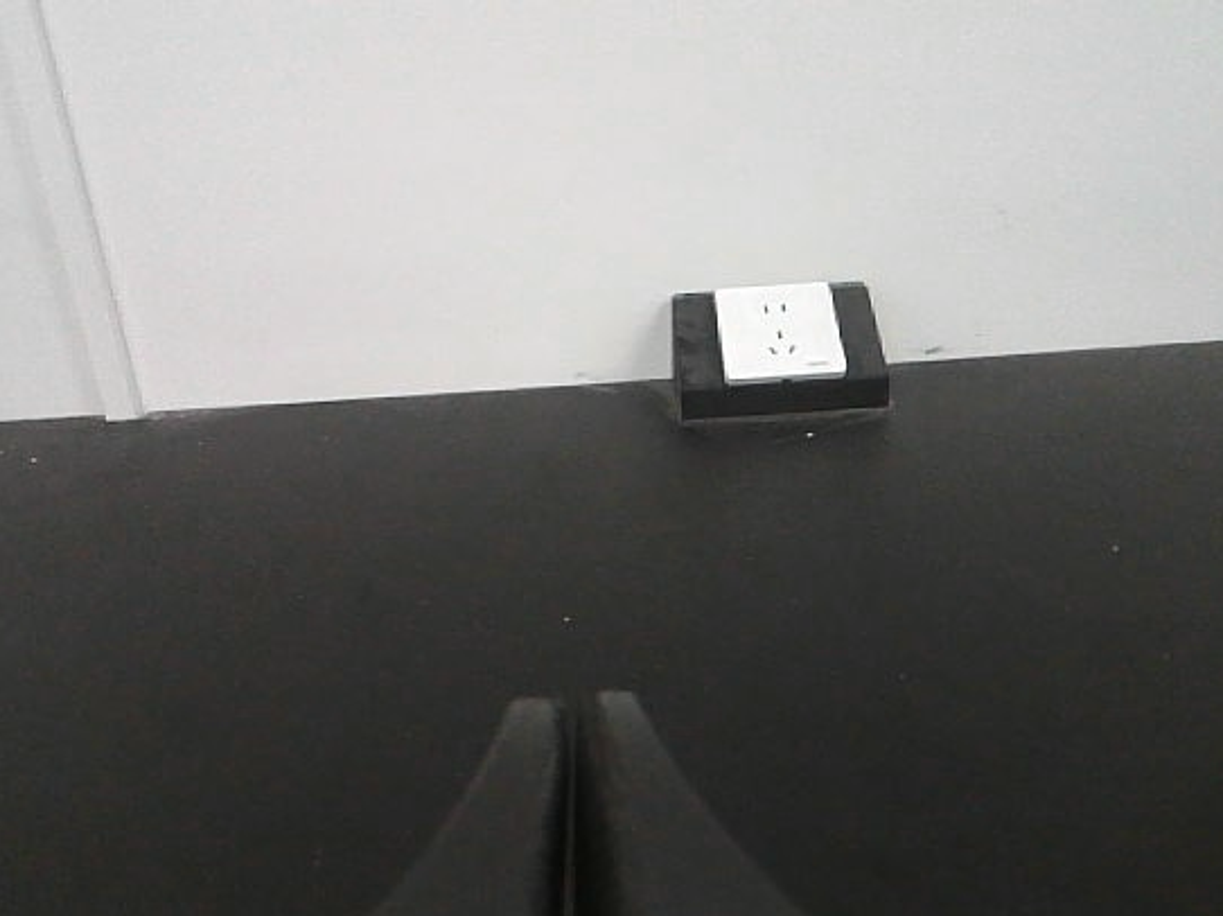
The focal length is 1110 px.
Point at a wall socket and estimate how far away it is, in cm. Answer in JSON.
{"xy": [779, 328], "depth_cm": 80.1}
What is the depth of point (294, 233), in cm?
81.6
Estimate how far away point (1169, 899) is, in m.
0.37
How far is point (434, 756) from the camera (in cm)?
46.8
